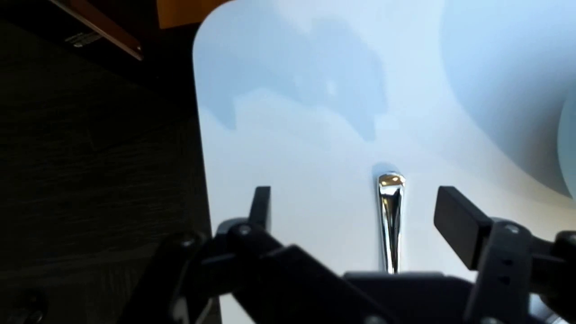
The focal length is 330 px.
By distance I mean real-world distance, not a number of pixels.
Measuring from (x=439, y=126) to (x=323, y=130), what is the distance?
0.074 m

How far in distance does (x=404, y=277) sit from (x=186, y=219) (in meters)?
0.850

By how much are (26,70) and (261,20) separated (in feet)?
3.338

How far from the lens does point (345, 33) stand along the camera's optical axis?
217 millimetres

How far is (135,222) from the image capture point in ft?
2.908

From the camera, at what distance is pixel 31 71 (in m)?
0.922

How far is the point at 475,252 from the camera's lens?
0.130m

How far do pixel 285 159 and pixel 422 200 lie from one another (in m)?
0.091

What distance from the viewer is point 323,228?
0.214 m

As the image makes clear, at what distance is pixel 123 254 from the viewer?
88.7 centimetres

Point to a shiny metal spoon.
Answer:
[390,221]

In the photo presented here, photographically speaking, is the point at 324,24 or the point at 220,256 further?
the point at 324,24

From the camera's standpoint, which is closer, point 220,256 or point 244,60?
point 220,256

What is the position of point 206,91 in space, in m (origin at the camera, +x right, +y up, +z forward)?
(-0.056, 0.048, 0.220)

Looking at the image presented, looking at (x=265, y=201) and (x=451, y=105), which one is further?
(x=451, y=105)

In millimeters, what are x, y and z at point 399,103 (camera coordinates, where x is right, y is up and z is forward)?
(70, 39, 213)

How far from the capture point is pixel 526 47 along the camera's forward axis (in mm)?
208

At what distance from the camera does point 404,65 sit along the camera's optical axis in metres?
0.214
